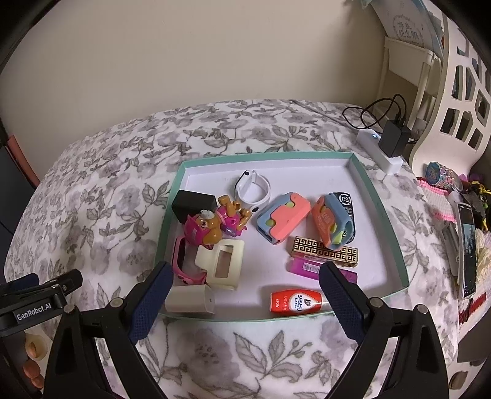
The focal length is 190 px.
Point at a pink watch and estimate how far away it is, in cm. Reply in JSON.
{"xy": [177, 262], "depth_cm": 19.7}
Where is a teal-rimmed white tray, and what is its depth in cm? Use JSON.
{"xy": [396, 242], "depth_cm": 17.3}
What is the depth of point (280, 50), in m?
0.378
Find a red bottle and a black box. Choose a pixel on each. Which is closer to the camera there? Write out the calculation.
Red bottle: at (295, 302), depth ≈ 16.1 cm
Black box: at (193, 201), depth ≈ 22.0 cm
Compare the depths: 16.1 < 22.0
Closer: red bottle
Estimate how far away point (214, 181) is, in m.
0.290
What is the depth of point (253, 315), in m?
0.174
